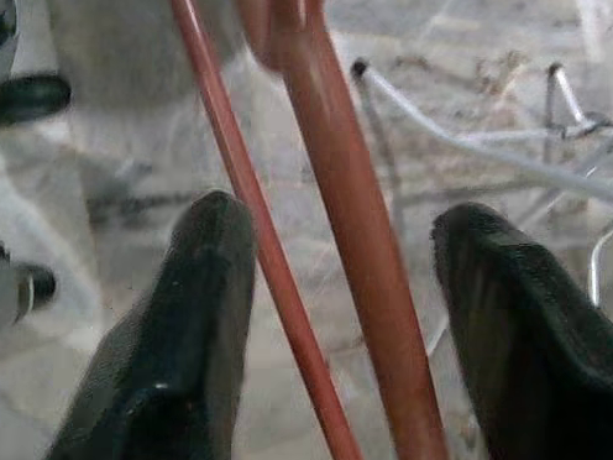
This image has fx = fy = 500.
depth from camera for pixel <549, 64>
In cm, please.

Maybe 112.3 cm.

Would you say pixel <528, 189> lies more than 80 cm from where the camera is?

yes

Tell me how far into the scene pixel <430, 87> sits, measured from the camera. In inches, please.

I'd say 39.1 in.

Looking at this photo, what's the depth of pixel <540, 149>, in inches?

The camera is 43.0 in from pixel <540, 149>.

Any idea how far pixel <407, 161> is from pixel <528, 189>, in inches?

Somewhere around 12.1 in.

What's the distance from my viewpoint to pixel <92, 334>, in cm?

Pixel <92, 334> sits about 74.0 cm away.

